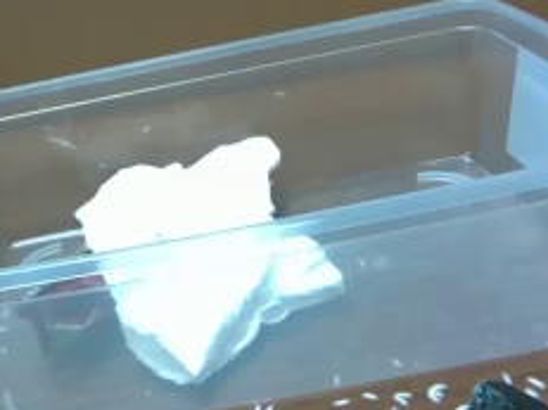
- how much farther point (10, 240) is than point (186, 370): 0.131 m
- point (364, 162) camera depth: 0.492 m
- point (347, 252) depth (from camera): 0.301 m
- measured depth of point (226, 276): 0.295 m
